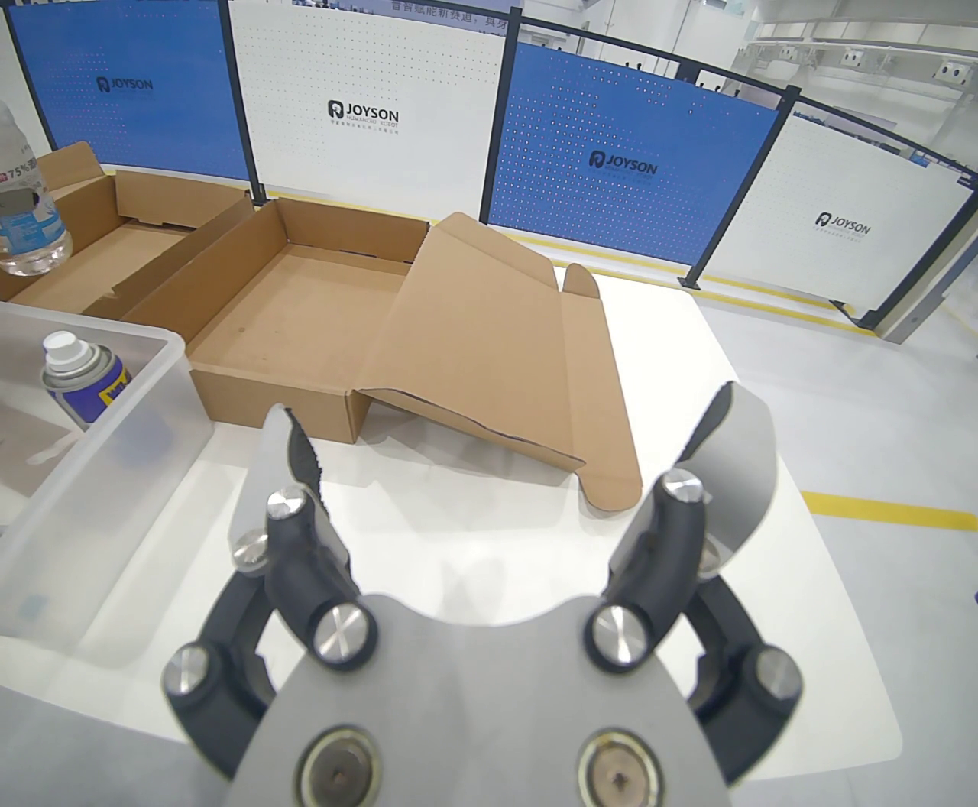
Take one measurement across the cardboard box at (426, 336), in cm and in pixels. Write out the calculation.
True size ≈ 48.1 cm
Endpoints: (171, 277), (619, 381)
Size in pixels = √((619 − 171)² + (381 − 277)²) = 460 px
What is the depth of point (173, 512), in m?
0.26
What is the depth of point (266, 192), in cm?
237.1
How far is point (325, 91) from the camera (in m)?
1.94
